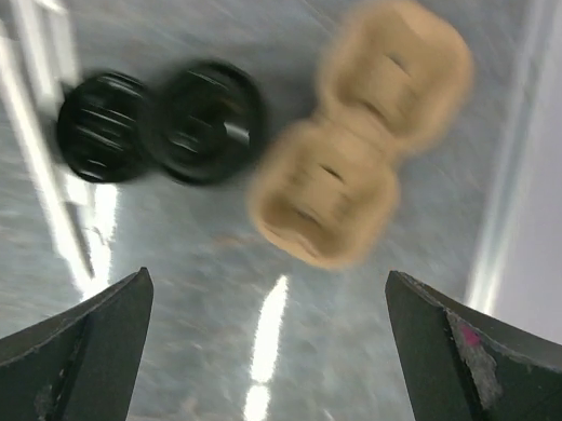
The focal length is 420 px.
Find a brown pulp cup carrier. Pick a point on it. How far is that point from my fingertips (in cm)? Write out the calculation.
Where the fingertips would meet: at (268, 283), depth ≈ 14.9 cm
Brown pulp cup carrier: at (395, 83), depth ≈ 36.8 cm
Forward = object depth - fingertip depth = 36.8 - 14.9 = 21.9 cm
Right of the fingertips ≈ 10.8 cm
Down from the fingertips ≈ -14.4 cm
Total distance = √(forward² + right² + down²) = √(21.9² + 10.8² + (-14.4)²) = 28.3 cm
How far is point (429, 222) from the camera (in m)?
0.387
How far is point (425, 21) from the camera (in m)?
0.322
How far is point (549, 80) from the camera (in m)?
0.367
